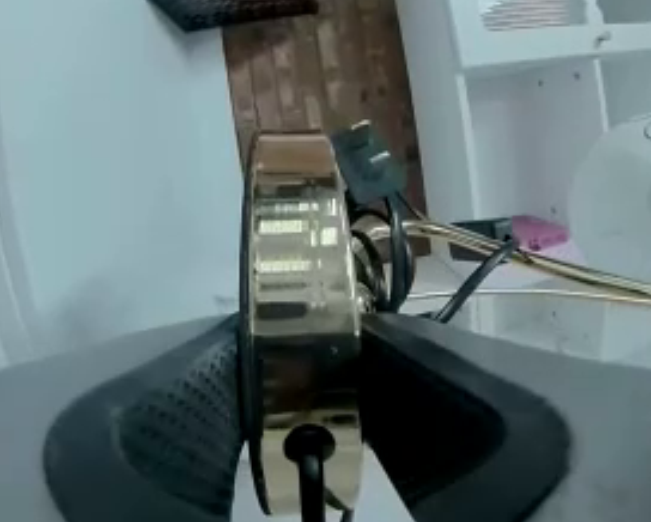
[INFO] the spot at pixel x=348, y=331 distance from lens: 10.5 cm
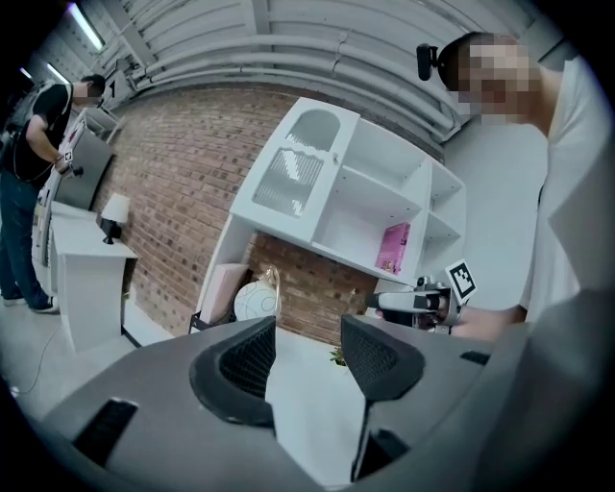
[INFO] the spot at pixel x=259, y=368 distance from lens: 8.7 cm
